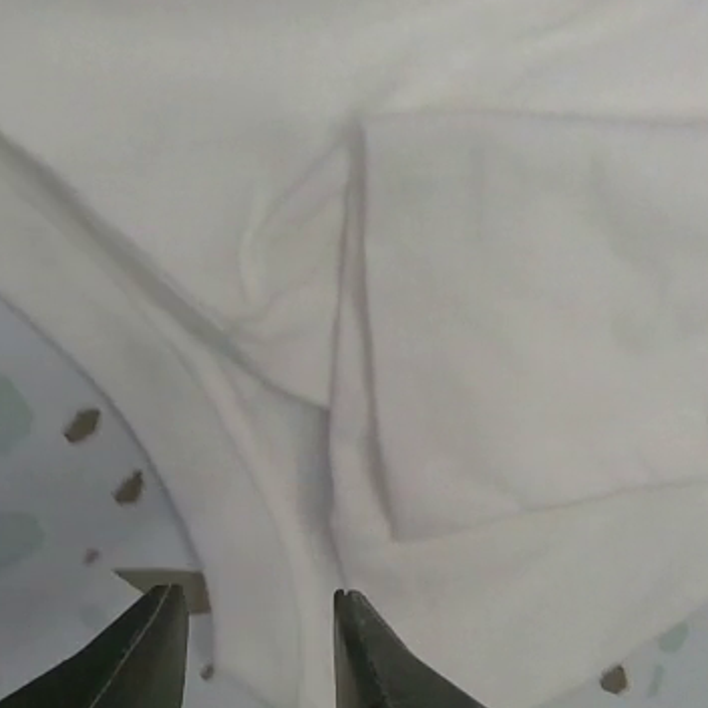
To line the gripper up with the white cloth at (584, 421), it needs to move 0.085 m right.
Depth-wise, along the approach, the white cloth at (584, 421) lies in front of the fingers by 0.070 m.
